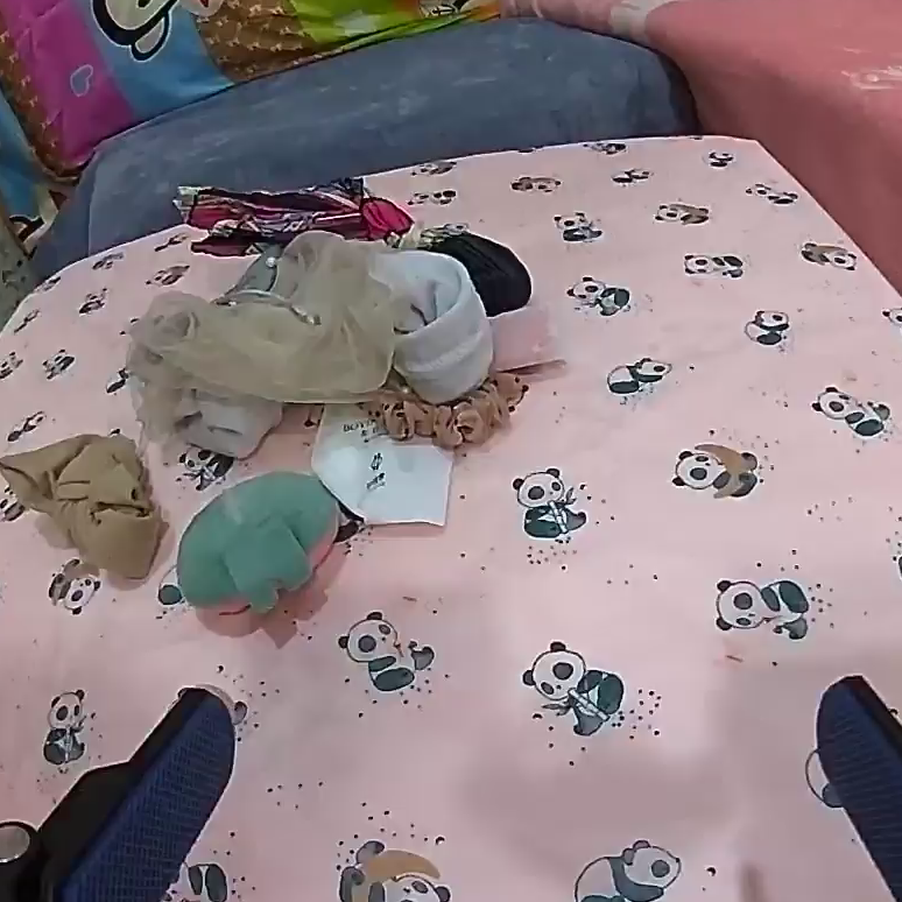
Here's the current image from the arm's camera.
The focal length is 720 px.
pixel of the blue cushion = (390, 106)
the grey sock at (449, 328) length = 66 mm
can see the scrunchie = Y
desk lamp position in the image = not in the image
